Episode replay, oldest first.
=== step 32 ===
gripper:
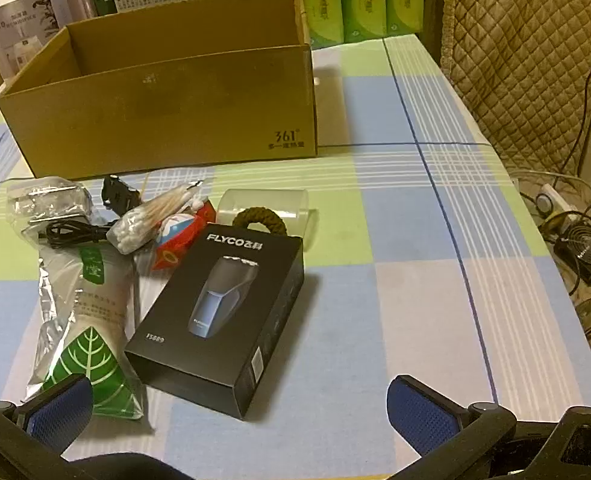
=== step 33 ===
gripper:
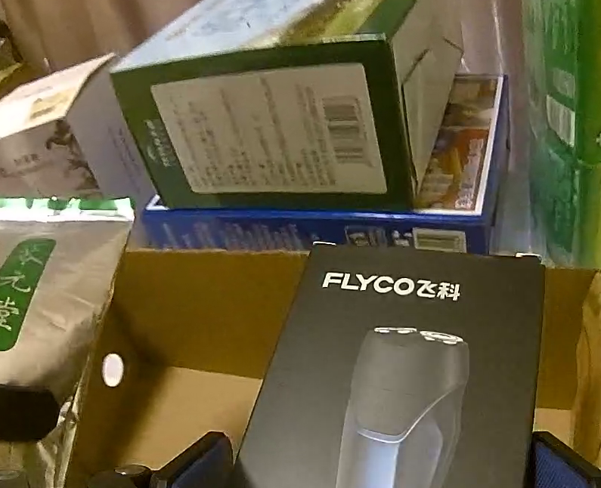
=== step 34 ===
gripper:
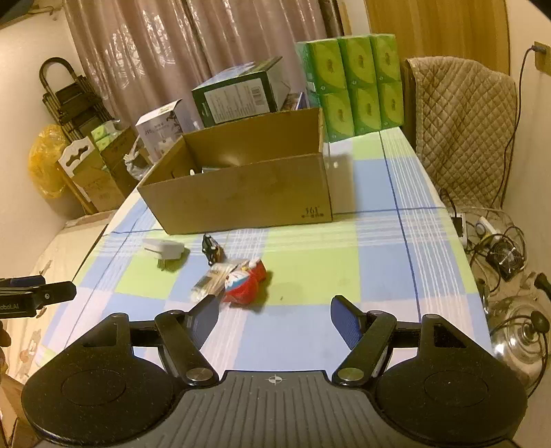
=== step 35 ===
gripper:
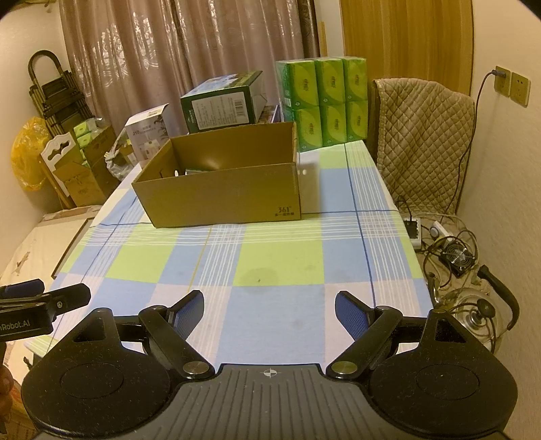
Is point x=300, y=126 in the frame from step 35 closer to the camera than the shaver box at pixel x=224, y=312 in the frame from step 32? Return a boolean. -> False
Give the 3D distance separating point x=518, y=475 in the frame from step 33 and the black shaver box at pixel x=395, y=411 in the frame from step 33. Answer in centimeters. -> 3.2 cm
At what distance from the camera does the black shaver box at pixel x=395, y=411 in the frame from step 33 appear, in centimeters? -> 12.5 cm
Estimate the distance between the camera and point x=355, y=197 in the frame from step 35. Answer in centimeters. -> 52.3 cm
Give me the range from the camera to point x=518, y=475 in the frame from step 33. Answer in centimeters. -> 11.0 cm
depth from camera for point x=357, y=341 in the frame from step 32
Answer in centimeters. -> 31.4 cm
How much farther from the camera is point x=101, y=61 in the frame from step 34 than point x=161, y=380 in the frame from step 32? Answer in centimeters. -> 99.6 cm
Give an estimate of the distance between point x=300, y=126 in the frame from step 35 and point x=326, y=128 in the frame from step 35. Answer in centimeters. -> 8.1 cm
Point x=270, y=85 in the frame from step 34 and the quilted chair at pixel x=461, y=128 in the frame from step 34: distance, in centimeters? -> 58.1 cm
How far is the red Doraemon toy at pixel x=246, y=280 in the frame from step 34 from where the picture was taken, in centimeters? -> 32.3 cm
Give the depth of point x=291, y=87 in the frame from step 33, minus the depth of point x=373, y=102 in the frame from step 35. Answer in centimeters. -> -34.9 cm
